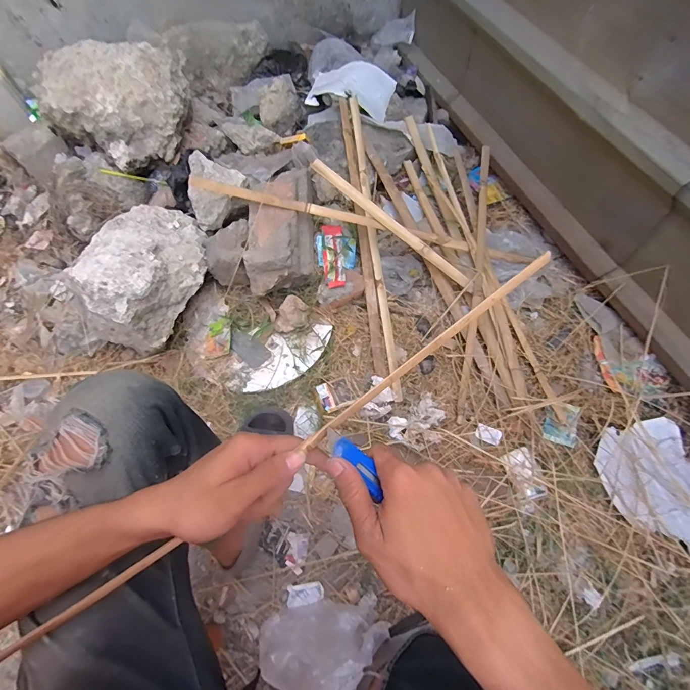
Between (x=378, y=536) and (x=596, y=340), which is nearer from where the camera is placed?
(x=378, y=536)

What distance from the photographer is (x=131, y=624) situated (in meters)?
0.356

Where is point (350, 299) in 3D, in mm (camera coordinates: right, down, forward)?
(14, -118, 943)

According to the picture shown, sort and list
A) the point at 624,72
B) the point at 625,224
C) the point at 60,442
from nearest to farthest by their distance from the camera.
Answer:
the point at 60,442 < the point at 624,72 < the point at 625,224

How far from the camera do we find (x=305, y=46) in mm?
1220

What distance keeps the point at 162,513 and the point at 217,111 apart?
1.302 m

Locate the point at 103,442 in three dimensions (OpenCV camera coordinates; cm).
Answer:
(-22.1, 8.9, 33.0)

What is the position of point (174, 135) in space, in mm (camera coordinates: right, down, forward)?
(-457, -562, 968)

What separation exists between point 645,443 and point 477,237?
1.892ft

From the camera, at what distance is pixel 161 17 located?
1.097m

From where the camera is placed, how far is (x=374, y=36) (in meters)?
1.279

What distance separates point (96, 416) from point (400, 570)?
295mm

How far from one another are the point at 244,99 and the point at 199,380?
0.939 metres

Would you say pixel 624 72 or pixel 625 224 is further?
pixel 625 224

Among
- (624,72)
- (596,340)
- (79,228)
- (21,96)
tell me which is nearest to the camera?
(624,72)

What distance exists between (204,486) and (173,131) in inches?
40.39

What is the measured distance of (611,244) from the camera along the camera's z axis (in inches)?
31.82

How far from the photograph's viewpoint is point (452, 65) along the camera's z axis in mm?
1121

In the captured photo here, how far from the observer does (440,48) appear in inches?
45.45

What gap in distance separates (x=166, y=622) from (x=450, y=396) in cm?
64.8

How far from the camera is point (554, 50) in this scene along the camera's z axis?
0.779m

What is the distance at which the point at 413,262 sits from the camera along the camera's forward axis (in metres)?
0.956
